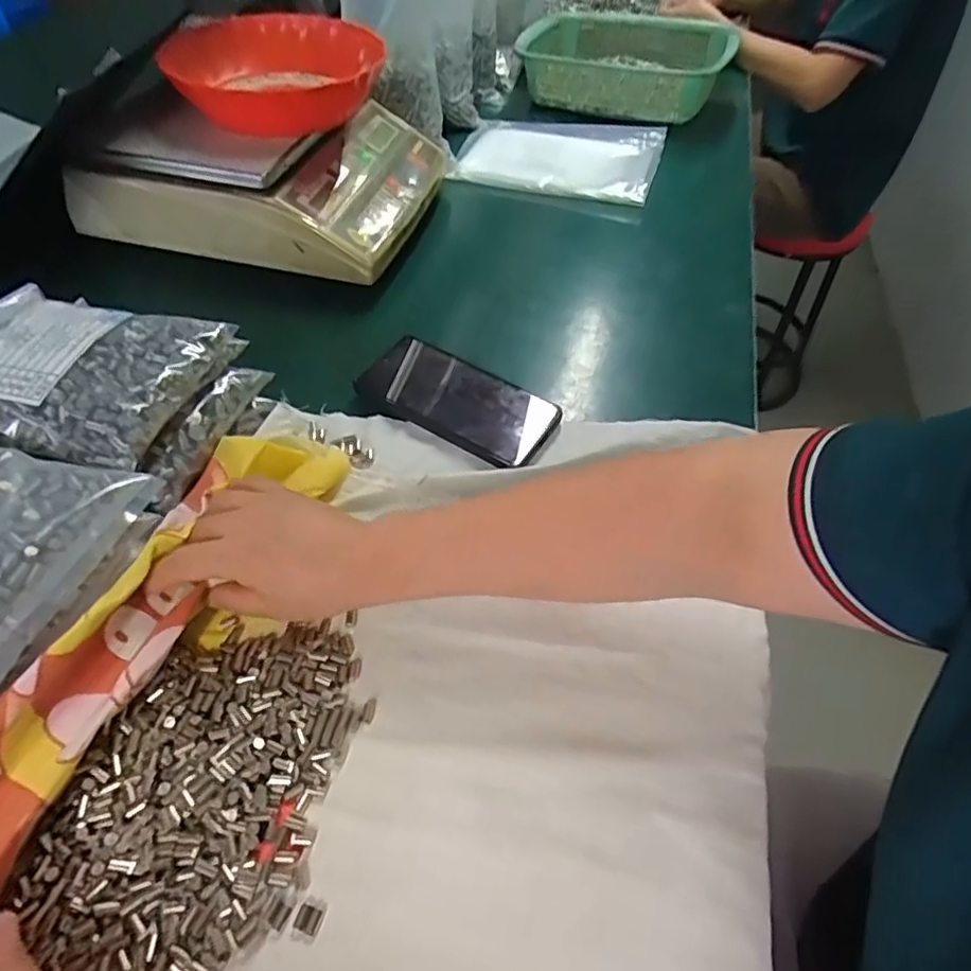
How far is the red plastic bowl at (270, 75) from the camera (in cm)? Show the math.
Endpoints: (155, 62), (385, 62)
Physical size ≈ 22.8 cm
Size in pixels = 385 − 155 = 230 px
Focal length ≈ 620 px
Depth = focal length × physical size / size in pixels = 620 × 22.8 / 230 = 61.5 cm
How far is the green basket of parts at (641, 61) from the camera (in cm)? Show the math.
Endpoints: (514, 44), (724, 68)
Physical size ≈ 31.5 cm
Size in pixels = √((724 − 514)² + (68 − 44)²) = 211 px
Depth = focal length × physical size / size in pixels = 620 × 31.5 / 211 = 92.6 cm
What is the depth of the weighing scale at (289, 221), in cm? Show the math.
Endpoints: (81, 139), (431, 204)
Physical size ≈ 38.8 cm
Size in pixels = √((431 − 81)² + (204 − 139)²) = 356 px
Depth = focal length × physical size / size in pixels = 620 × 38.8 / 356 = 67.6 cm
